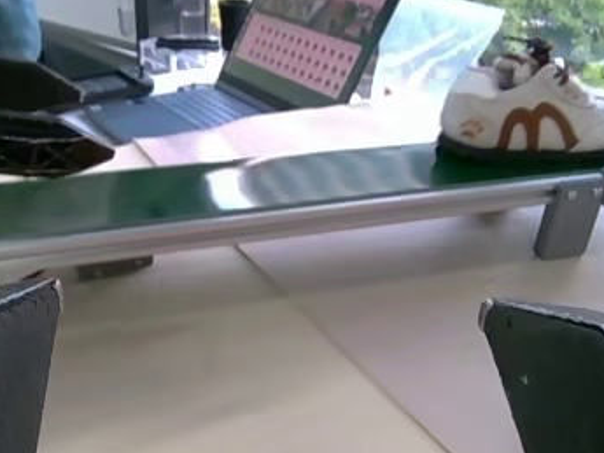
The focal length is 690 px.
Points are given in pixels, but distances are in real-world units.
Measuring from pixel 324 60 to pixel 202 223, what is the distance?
1.926 feet

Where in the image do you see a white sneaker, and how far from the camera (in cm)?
[534, 112], 53.2 cm

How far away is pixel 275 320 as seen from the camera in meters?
0.44

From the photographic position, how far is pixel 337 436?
35.9 centimetres

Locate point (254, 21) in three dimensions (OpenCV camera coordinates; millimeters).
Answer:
(-71, -300, 1040)

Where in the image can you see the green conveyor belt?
(196,191)

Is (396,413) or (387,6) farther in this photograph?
(387,6)

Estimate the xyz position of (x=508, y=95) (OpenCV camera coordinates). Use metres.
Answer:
(0.149, -0.094, 0.529)

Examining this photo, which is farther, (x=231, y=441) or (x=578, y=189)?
(x=578, y=189)

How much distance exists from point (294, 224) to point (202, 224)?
64 millimetres

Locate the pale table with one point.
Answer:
(251, 380)

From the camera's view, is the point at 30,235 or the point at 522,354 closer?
the point at 522,354

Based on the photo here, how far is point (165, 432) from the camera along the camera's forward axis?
1.128 feet

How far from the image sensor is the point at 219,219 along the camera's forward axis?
16.74 inches

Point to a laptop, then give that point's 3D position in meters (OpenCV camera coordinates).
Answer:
[310,34], at (0.010, -0.264, 0.982)

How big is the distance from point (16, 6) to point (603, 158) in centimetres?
70.2

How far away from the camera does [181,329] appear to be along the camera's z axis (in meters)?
0.42

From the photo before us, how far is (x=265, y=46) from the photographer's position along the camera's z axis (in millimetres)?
1017

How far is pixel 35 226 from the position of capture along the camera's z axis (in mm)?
379

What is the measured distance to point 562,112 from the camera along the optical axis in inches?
21.06

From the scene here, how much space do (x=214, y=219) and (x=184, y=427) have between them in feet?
0.43
